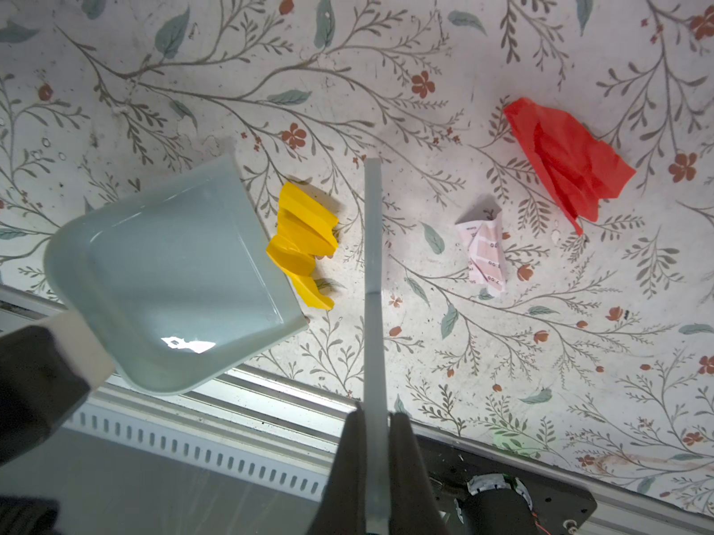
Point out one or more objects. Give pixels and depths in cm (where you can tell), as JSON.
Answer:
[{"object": "pale blue dustpan", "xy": [176, 286], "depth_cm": 24.2}, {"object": "thin brush", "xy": [373, 277]}]

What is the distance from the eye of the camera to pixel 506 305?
22.8 centimetres

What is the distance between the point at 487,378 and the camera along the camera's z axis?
253 millimetres

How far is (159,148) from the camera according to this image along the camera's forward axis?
215 mm

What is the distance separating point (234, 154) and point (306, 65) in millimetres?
73

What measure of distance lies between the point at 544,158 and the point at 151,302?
29.8 cm

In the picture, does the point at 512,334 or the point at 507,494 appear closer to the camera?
the point at 512,334

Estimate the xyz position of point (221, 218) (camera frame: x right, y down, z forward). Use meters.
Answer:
(-0.098, -0.034, 0.226)

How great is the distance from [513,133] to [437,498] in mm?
327

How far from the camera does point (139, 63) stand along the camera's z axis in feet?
0.648

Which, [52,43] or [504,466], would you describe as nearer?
[52,43]

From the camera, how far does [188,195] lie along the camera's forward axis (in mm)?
221

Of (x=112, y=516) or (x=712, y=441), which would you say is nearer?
(x=712, y=441)

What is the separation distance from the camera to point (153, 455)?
323 millimetres

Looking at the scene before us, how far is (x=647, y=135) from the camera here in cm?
17.7

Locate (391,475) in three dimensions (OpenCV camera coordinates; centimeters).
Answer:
(0.8, 4.6, 7.2)

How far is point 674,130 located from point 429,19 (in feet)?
0.554

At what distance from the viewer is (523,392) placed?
254 mm
